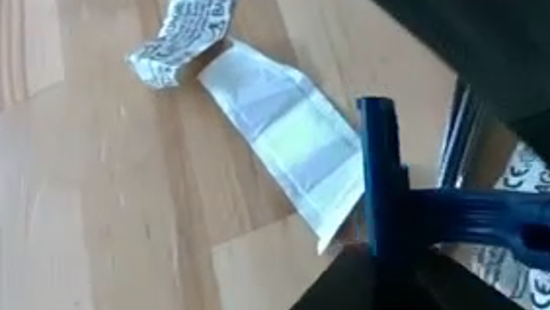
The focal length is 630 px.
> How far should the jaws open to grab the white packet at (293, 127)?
~1.1 inches
